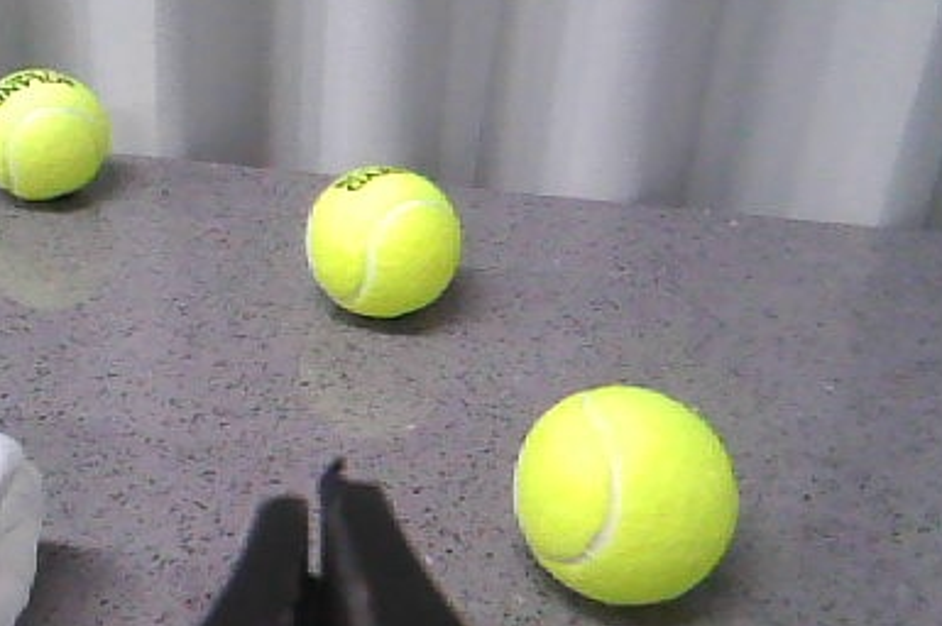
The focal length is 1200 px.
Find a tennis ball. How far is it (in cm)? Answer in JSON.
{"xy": [627, 492], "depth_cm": 35.1}
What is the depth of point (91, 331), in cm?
51.8
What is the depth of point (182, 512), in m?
0.41
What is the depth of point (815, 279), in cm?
58.5
